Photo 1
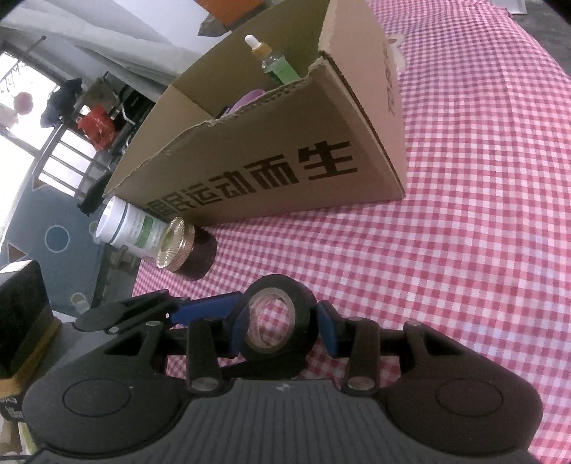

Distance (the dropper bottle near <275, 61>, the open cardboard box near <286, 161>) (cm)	19
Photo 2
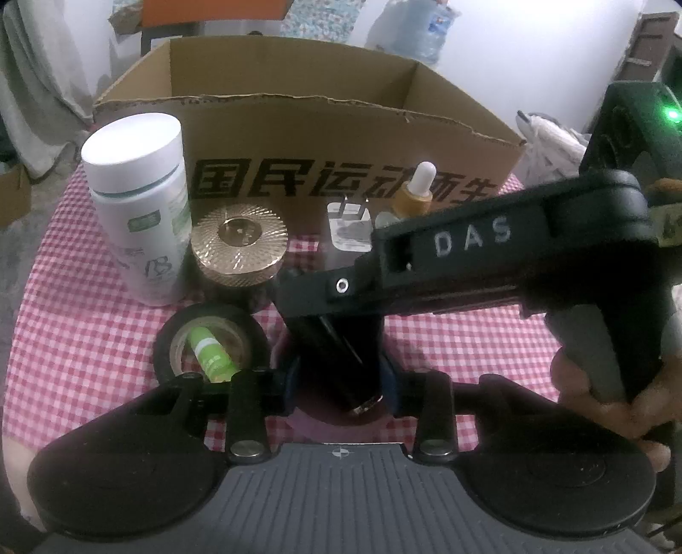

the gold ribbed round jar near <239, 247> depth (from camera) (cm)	16
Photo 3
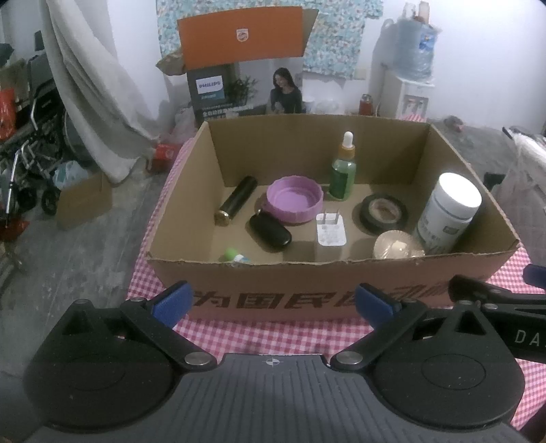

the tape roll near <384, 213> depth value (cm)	31
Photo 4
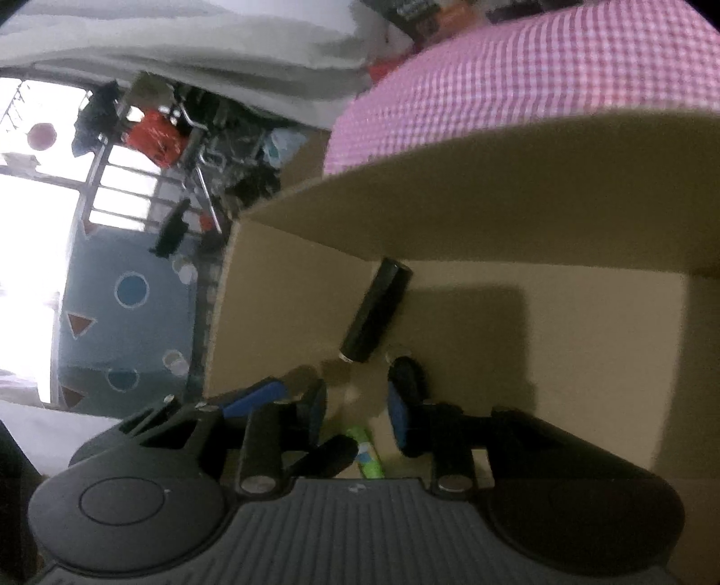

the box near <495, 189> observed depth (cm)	10
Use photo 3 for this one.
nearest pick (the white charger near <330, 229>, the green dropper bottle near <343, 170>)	white charger
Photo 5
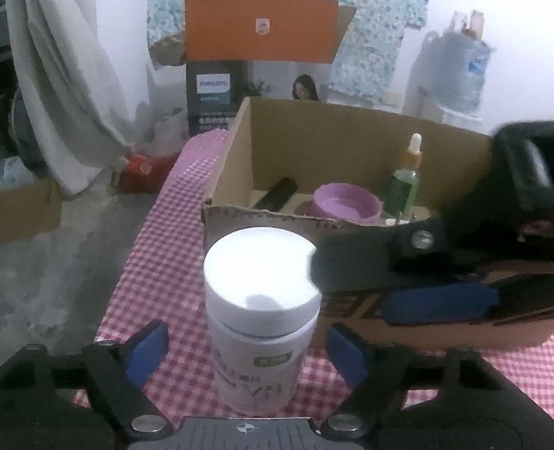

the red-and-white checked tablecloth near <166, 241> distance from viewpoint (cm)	30
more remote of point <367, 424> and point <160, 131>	point <160, 131>
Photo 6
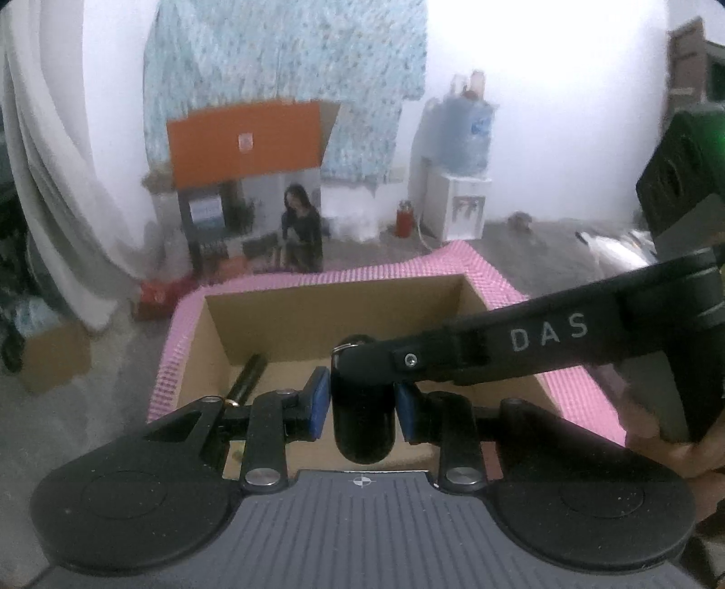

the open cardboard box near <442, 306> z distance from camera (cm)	40
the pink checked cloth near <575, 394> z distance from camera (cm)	36
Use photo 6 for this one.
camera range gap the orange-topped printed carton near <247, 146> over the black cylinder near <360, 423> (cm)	69
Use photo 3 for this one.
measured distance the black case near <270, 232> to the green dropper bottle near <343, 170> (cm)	12
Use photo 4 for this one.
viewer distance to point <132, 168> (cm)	158
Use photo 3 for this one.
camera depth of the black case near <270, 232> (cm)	29
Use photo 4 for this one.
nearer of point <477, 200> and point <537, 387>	point <477, 200>
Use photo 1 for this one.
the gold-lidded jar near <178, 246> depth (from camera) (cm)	23
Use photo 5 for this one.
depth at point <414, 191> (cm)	34
